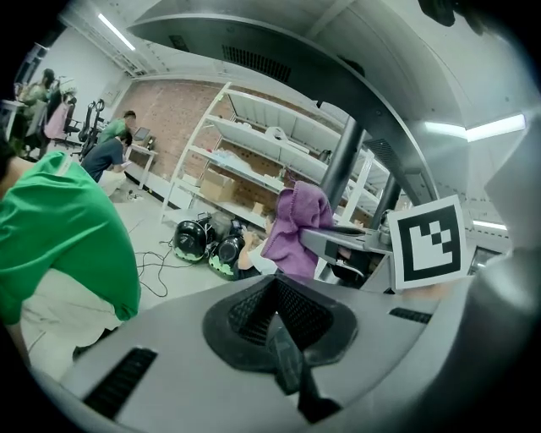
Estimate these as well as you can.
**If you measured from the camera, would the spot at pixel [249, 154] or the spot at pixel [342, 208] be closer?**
spot at pixel [342, 208]

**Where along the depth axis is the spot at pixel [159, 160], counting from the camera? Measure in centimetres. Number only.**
179

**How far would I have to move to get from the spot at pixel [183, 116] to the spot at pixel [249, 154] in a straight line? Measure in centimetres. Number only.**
156

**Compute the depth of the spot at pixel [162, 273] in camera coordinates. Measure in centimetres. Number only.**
73

